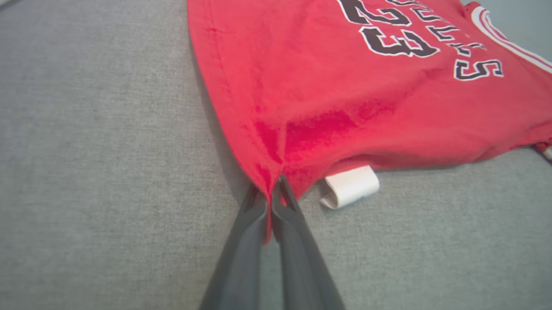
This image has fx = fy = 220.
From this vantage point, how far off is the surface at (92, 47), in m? Roughly 0.131m.
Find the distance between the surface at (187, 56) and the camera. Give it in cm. Roughly 14.2cm.
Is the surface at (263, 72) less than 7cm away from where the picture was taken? Nope.
